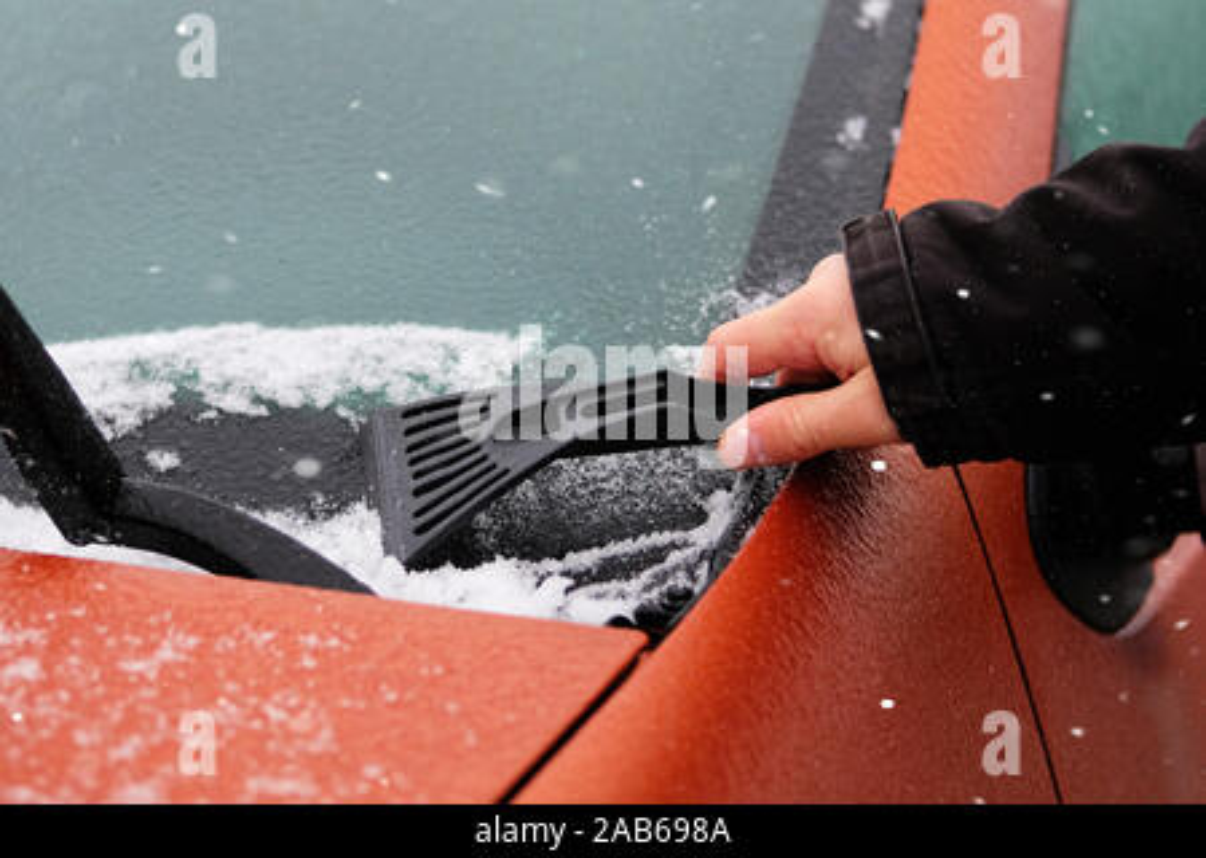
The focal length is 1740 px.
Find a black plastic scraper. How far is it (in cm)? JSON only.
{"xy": [526, 441], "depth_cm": 69.6}
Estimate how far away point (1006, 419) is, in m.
0.686
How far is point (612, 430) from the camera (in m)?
0.696
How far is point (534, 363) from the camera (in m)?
0.749
